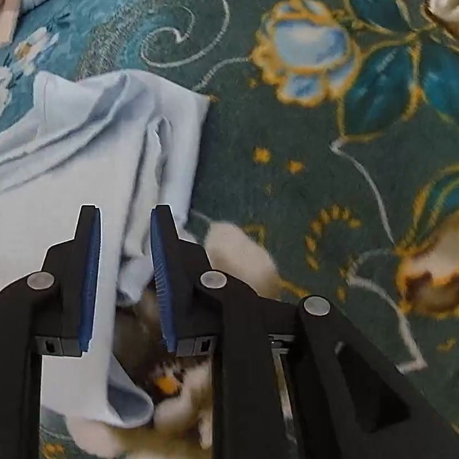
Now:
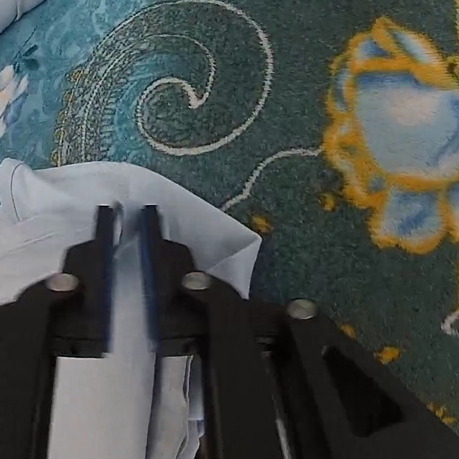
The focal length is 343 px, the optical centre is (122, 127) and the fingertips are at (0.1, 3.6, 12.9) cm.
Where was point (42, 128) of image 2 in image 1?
[68, 63]
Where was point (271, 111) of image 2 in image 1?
[224, 41]
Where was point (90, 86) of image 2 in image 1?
[109, 35]
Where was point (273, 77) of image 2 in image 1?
[227, 24]
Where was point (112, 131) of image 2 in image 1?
[122, 59]
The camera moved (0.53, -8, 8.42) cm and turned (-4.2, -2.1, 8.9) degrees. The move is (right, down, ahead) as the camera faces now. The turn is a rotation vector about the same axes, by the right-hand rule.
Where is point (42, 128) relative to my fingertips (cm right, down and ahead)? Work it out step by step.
Match in image 1: (68, 63)
Lens distortion: small
Corrected for the turn = (68, 63) rotated by (4.2, 2.1, -8.9) degrees = (69, 45)
Disparity in y = 45 - 128 = -83 px
Pixels from centre = 45 - 127 = -82 px
Depth = (focal length × move down - pixels from centre × move ahead) / disparity = (343 × (-8) - (-82) × 8.42) / (-83) = (-2744 - (-690.44)) / (-83) = -2053.56 / (-83) = 24.7 cm
Right of the camera = (x - centre x) × depth / focal length = (42 - 122) × 24.7 / 343 = -5.8 cm
Down from the camera = (y - centre y) × depth / focal length = (128 - 127) × 24.7 / 343 = 0.1 cm
Offset = (right, down, depth) - fingertips = (-5.8, 0.1, 24.7) - (0.1, 3.6, 12.9) = (-5.9, -3.5, 11.8) cm
If I closed now, would that point be between the fingertips? no
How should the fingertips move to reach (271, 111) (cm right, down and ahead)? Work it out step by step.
Match in image 1: (224, 41)
Lens distortion: too large to triangulate
Depth by eye ≈ 13.1 cm
Right of the camera ≈ 6.1 cm
Down from the camera ≈ -0.7 cm
Offset = (right, down, depth) - fingertips = (6.1, -0.7, 13.1) - (0.1, 3.6, 12.9) = (6.0, -4.3, 0.2) cm
If I closed now, would that point be between the fingertips? no
